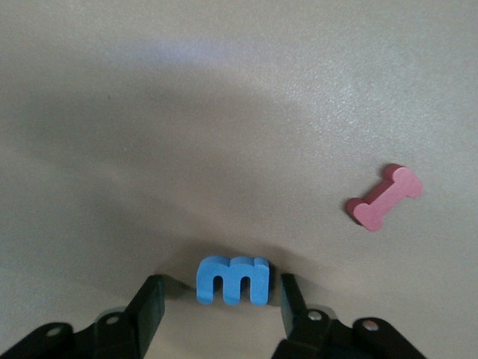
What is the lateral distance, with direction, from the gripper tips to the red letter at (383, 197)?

Roughly 3.0 in to the right.

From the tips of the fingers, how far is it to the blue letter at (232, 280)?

That's about 1.0 in.

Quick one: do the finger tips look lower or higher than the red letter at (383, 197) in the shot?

In the shot, the finger tips appear lower than the red letter at (383, 197).

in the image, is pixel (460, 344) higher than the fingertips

No.

